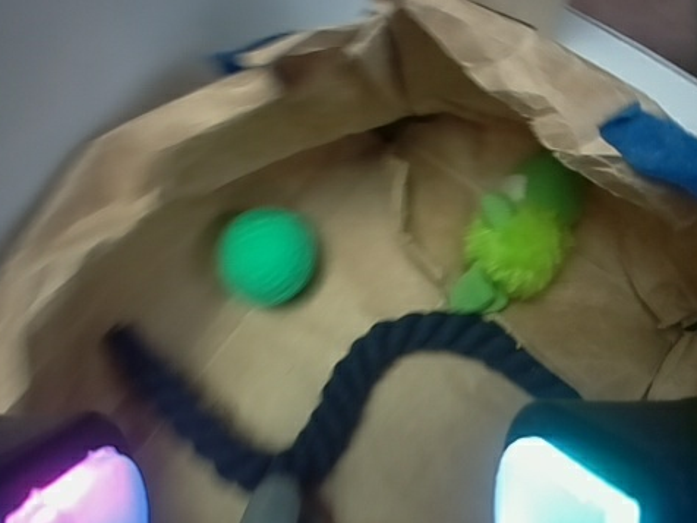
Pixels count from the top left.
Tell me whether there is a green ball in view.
Yes, there is a green ball in view.
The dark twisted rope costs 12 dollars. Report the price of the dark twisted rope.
12 dollars
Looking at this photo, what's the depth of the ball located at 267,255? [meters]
0.189m.
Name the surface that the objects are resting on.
Crumpled brown paper
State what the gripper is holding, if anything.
Nothing
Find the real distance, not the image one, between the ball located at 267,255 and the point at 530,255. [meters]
0.100m.
